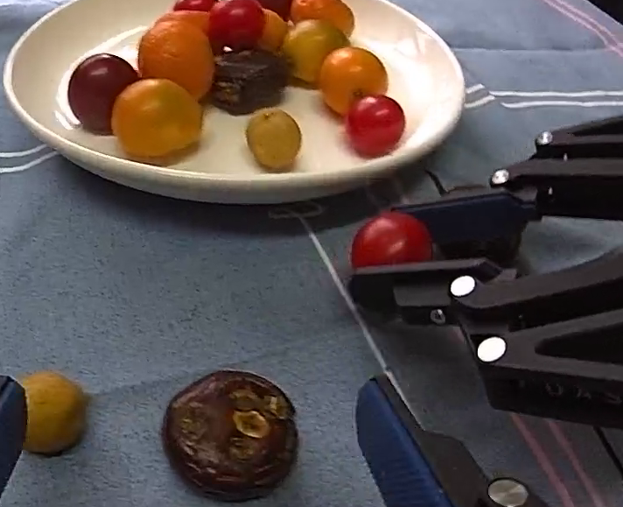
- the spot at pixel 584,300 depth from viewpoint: 0.12 m
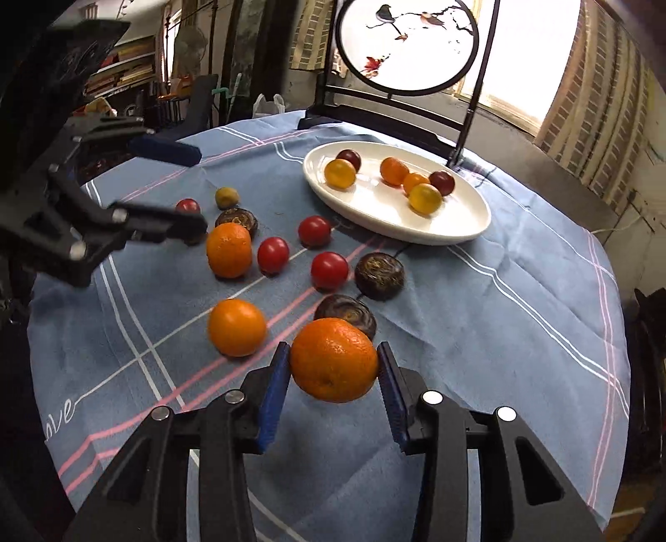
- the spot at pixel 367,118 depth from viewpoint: 0.48 m
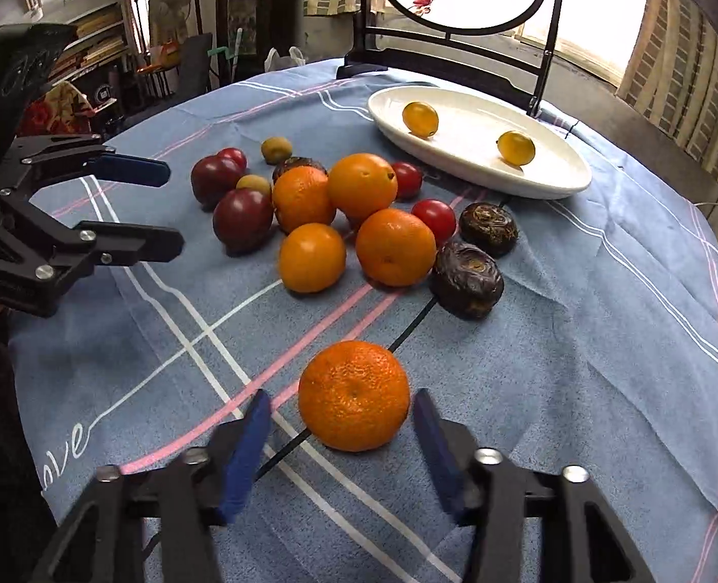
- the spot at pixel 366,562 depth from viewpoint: 0.09 m
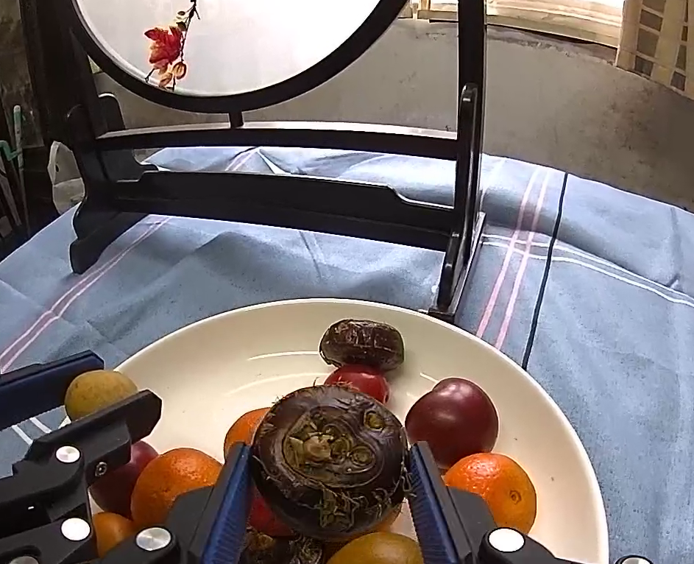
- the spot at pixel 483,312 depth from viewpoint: 0.30 m
